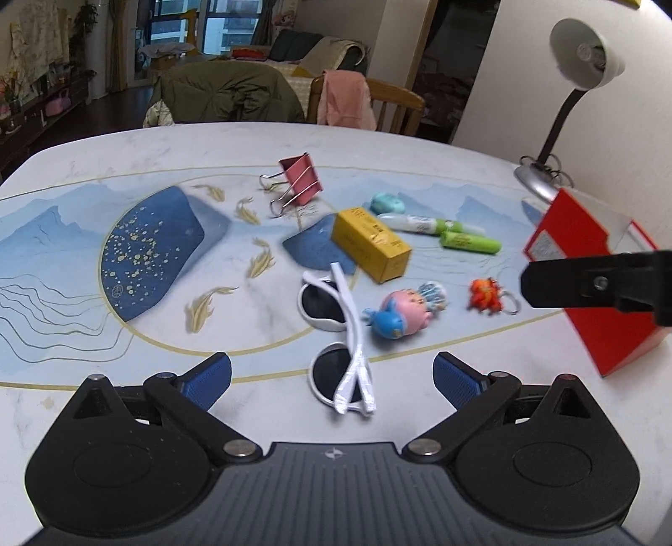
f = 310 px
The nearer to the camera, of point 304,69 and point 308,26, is point 304,69.
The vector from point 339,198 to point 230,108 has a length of 930 mm.
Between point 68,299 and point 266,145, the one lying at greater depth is point 266,145.
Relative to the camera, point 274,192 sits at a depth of 348 mm.
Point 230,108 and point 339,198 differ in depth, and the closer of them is point 339,198.
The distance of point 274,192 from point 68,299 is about 248 mm.
